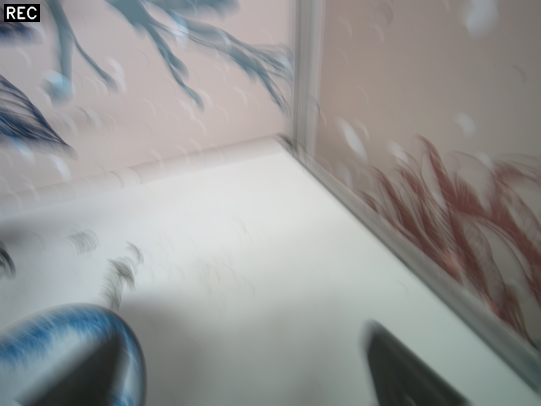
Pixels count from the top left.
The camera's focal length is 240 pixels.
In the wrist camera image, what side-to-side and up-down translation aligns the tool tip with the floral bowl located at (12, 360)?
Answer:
left 15.4 centimetres / down 7.5 centimetres
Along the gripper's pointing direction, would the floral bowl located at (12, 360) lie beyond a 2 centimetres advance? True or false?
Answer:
true
